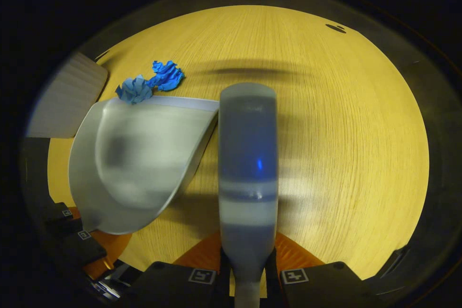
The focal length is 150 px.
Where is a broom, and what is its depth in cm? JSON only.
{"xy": [248, 164], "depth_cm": 7.8}
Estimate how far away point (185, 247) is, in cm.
14.4
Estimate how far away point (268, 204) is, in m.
0.082
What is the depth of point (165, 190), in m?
0.133
